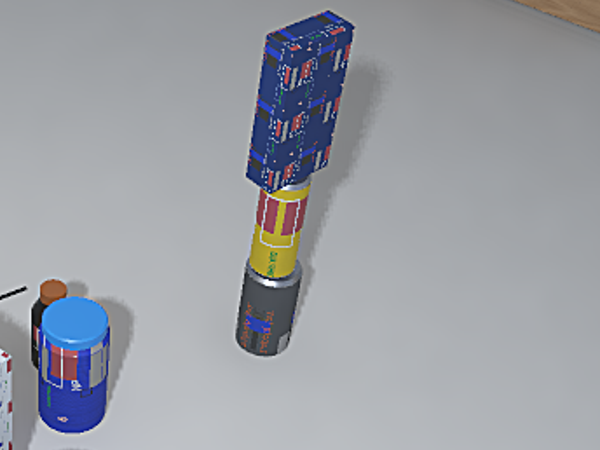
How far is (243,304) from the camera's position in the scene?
1.388m

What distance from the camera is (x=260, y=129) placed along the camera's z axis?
47.97 inches

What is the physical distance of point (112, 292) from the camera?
1.470 metres

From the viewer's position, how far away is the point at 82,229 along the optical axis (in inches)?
61.20

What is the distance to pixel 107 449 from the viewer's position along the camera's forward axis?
4.185ft

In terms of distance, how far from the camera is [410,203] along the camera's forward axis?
170.4 cm

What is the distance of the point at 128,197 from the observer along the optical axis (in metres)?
1.620
